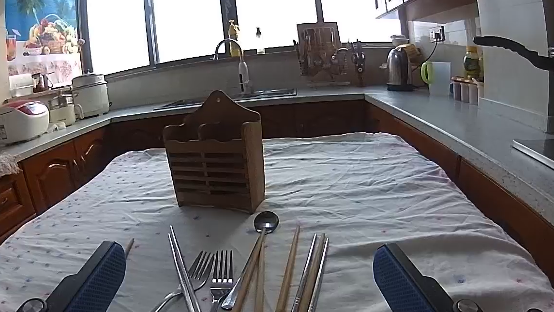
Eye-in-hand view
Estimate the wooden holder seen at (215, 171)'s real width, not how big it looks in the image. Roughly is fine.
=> ~16 centimeters.
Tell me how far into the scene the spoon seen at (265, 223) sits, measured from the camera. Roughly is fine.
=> ~40 centimeters.
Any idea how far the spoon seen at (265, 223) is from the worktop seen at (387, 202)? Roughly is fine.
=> ~19 centimeters.
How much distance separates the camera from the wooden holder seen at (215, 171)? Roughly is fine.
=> ~46 centimeters.
